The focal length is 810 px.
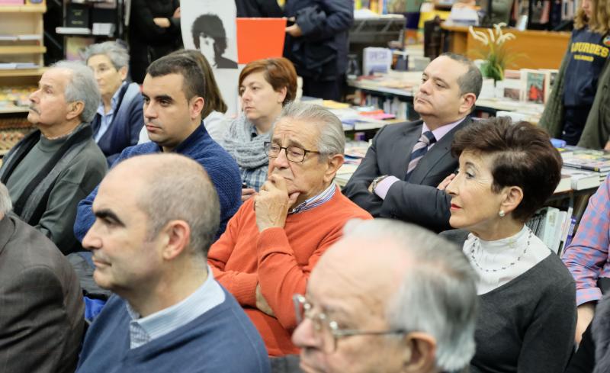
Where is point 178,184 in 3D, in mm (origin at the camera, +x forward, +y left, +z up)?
(1809, 282, 3)

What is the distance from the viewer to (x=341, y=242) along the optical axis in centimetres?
143

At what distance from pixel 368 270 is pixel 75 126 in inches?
113

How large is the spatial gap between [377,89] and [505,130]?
15.2 ft

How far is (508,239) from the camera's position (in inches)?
94.4

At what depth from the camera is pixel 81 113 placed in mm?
3920

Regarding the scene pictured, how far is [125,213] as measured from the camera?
5.86 ft

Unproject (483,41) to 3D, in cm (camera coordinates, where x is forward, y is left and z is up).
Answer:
(664, -146, 118)

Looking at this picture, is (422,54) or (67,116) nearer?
(67,116)

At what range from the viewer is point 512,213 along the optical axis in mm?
2412

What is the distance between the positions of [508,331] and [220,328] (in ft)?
3.00

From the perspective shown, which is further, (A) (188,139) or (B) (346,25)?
(B) (346,25)

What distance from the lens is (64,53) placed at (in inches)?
269

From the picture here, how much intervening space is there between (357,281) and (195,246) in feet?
1.87

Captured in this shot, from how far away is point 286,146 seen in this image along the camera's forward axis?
2.60 metres

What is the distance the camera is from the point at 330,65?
278 inches

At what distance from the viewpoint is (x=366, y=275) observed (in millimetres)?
1350

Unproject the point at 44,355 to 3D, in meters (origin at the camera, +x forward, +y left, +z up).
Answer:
(2.20, 0.71, -0.46)

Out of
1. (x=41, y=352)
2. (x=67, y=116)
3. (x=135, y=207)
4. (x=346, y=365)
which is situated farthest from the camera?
(x=67, y=116)

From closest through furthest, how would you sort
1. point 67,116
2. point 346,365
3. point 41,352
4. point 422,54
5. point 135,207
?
point 346,365 < point 135,207 < point 41,352 < point 67,116 < point 422,54

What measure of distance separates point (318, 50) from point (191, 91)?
12.5ft

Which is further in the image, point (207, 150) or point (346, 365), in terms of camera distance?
point (207, 150)

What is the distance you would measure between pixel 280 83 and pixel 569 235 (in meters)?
1.63
